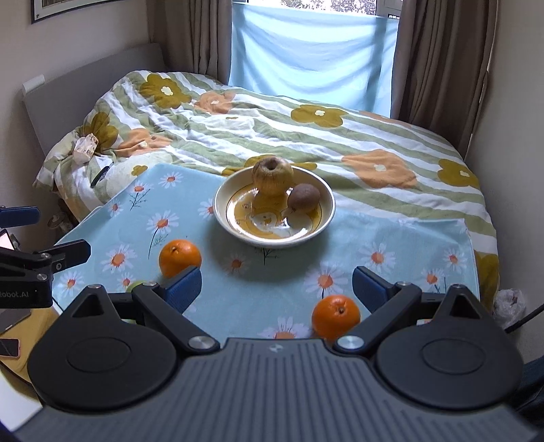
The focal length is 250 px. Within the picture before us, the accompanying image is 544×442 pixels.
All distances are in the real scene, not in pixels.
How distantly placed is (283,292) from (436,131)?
145.0 centimetres

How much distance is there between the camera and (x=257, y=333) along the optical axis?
28.1 cm

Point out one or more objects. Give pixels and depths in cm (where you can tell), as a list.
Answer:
- green apple (135,284)
- brown kiwi (303,198): 40.7 cm
- white packet (85,146): 87.9 cm
- yellow apple (272,179): 41.5 cm

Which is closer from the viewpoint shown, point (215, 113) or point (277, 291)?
point (277, 291)

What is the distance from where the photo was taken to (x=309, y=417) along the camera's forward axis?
3.4 centimetres

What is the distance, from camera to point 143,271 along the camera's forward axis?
13.31 inches

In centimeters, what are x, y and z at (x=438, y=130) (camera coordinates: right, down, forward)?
(98.2, -46.9, 124.0)

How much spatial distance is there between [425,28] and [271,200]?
1346mm

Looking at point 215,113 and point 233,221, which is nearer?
point 233,221

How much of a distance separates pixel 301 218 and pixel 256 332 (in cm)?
20.2

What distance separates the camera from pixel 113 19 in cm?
101.8

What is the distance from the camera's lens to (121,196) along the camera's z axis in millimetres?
443

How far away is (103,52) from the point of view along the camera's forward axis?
1.08 metres

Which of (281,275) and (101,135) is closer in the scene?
(281,275)

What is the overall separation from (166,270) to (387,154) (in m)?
0.91

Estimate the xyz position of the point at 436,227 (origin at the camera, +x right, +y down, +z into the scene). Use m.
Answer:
(0.314, 0.037, 0.422)

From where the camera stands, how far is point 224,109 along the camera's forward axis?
1.24 meters

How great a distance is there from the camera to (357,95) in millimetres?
1473
